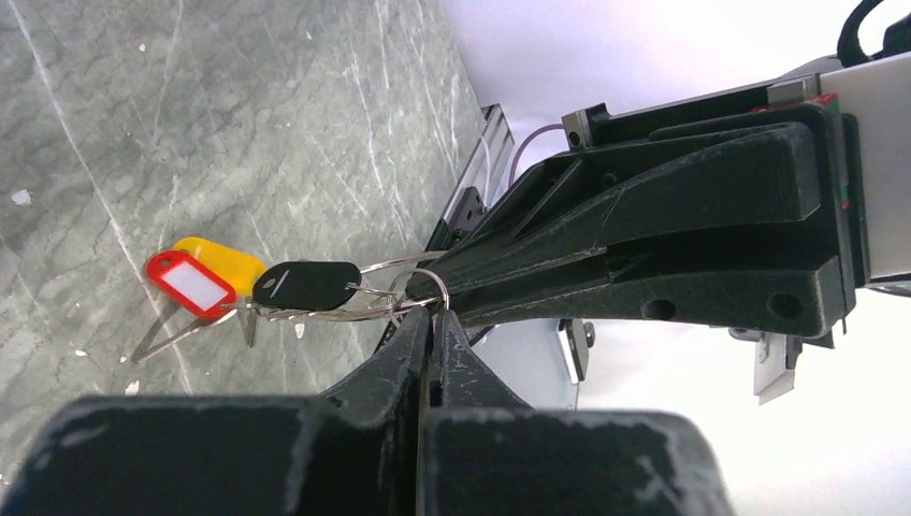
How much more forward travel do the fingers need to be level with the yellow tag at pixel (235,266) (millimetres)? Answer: 74 mm ahead.
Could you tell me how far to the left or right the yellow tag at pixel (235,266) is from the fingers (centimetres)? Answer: Just about 11.3 cm left.
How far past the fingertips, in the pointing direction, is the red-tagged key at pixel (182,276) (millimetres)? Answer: 54 mm more.
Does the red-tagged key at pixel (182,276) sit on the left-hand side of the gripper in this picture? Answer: yes
